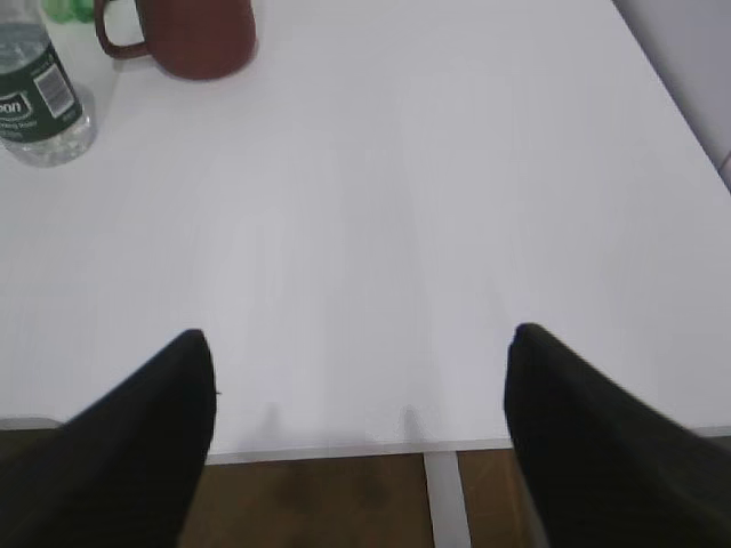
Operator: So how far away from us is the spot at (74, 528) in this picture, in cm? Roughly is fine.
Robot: Roughly 7 cm from the viewpoint.
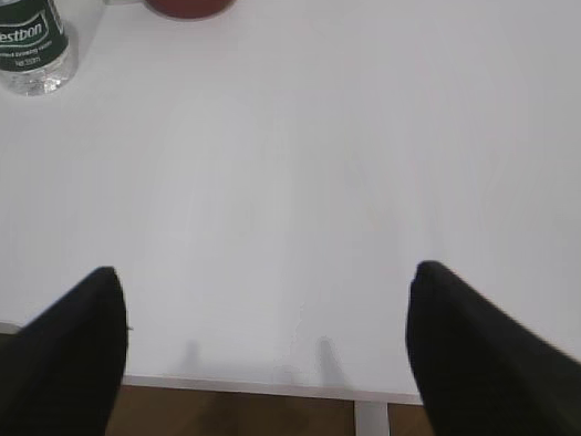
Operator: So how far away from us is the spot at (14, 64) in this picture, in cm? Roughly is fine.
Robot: Roughly 36 cm from the viewpoint.
